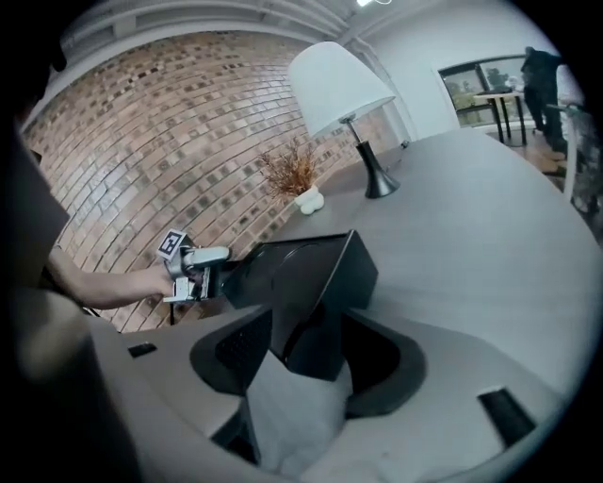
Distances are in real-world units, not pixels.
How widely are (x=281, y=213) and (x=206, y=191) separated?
1.265 ft

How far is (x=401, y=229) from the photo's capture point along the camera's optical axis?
21.0 centimetres

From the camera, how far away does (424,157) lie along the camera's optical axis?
33.2 centimetres

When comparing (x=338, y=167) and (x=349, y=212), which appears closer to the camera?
(x=349, y=212)

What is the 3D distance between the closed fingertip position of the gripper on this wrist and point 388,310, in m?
0.112

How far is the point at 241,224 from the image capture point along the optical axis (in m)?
0.638

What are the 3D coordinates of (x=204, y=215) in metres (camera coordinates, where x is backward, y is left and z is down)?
(-0.539, 0.420, -0.101)

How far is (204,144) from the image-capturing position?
515 mm

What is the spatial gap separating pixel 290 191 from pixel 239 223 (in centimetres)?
30.3

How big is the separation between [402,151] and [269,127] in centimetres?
72.3

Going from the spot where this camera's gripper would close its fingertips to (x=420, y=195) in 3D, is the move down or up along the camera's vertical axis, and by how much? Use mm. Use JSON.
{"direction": "up", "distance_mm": 142}

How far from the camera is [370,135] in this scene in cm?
151.9

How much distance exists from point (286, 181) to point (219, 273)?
0.345 m

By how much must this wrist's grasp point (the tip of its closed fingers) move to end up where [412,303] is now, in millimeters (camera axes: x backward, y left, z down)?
(-18, -126, 17)

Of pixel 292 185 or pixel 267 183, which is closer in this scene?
pixel 292 185

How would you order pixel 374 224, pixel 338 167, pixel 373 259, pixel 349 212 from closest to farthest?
pixel 373 259 < pixel 374 224 < pixel 349 212 < pixel 338 167

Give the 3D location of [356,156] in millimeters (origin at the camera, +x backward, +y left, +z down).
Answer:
(-1249, -539, -826)

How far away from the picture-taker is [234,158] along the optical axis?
0.604 m

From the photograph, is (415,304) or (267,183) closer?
(415,304)

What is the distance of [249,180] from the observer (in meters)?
0.655

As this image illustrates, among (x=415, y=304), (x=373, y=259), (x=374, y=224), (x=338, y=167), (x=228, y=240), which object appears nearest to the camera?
(x=415, y=304)

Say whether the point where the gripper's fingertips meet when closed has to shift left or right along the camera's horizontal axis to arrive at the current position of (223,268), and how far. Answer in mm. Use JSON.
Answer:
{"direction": "left", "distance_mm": 178}

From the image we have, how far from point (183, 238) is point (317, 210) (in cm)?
42.4

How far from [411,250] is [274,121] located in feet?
3.235

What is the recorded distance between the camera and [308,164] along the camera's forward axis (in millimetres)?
416

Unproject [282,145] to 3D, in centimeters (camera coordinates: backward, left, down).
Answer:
(-76.2, 12.2, -56.2)

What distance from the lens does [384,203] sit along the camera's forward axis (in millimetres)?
297
